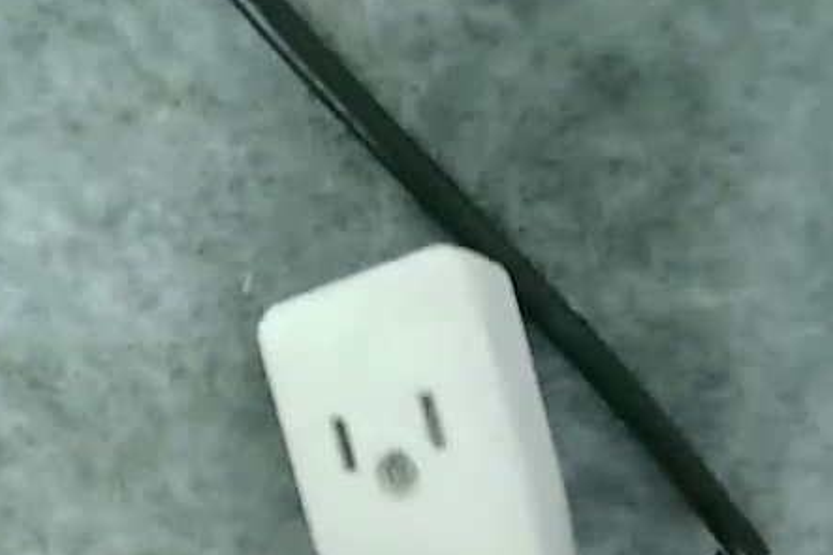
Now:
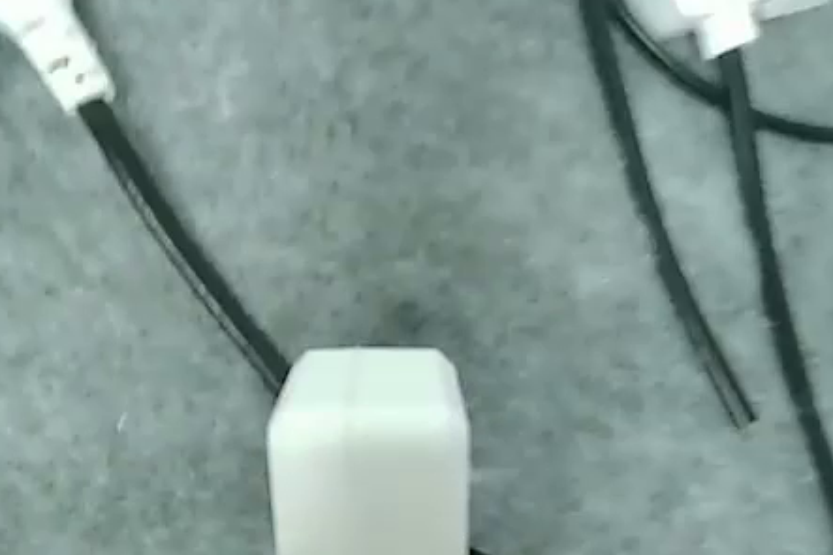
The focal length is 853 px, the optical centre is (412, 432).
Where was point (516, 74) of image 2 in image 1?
out of view
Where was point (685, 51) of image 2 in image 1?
out of view
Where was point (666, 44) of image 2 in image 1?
out of view
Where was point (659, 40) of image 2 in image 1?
out of view
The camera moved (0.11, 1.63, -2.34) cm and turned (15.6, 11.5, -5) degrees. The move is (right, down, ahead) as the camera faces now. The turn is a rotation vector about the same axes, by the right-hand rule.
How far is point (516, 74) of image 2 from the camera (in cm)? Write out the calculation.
In image 1: out of view, so can't triangulate
Depth ≈ 14.1 cm
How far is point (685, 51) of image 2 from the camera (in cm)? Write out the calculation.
In image 1: out of view, so can't triangulate
Depth ≈ 14.2 cm
